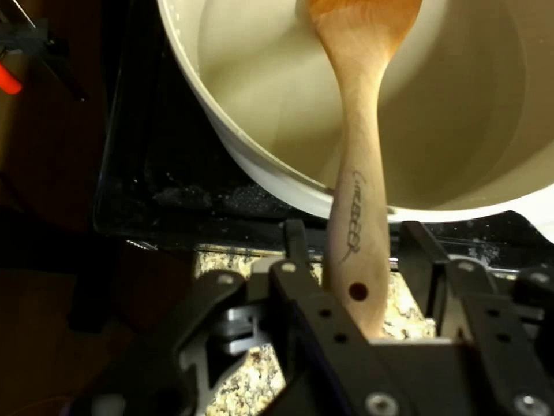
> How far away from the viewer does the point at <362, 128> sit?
About 0.188 metres
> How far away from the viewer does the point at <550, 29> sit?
About 0.270 metres
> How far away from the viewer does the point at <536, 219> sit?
About 0.233 metres
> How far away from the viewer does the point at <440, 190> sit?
About 0.281 metres
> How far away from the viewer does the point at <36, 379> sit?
About 1.058 metres
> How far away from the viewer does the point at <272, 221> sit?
About 0.290 metres
